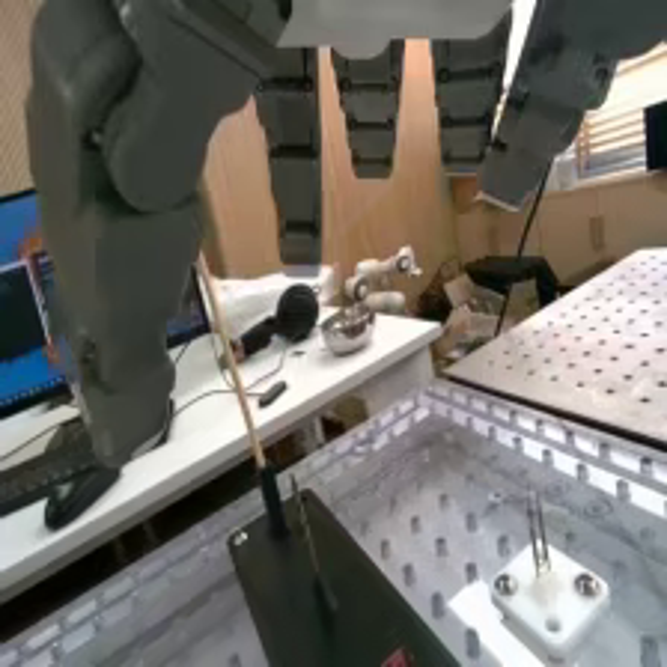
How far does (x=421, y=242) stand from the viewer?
3.281 m

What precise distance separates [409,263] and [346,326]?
2.125 m

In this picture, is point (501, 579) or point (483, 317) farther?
point (483, 317)

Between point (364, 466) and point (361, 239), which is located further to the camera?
point (361, 239)

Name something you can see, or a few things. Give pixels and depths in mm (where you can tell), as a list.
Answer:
- stick (230, 364)
- slim dark rod (326, 594): 216 mm
- block (549, 600): 189 mm

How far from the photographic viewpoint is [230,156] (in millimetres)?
2466

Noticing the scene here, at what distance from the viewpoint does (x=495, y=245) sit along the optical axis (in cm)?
309.3

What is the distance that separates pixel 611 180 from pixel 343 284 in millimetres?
1669

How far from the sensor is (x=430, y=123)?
3.252 meters

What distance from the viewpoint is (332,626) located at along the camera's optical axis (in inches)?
8.14

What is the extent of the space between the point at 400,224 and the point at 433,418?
2.906 m

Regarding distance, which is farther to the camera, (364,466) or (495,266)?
(495,266)

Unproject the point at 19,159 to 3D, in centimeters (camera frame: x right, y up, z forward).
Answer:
(-173.8, 71.1, 220.9)

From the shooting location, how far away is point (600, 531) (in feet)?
0.720

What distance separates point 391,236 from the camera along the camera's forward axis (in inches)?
123.23

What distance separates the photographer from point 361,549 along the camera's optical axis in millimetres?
248

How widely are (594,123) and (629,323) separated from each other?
2.722 metres

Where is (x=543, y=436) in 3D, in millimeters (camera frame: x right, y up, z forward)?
(153, -58, 301)
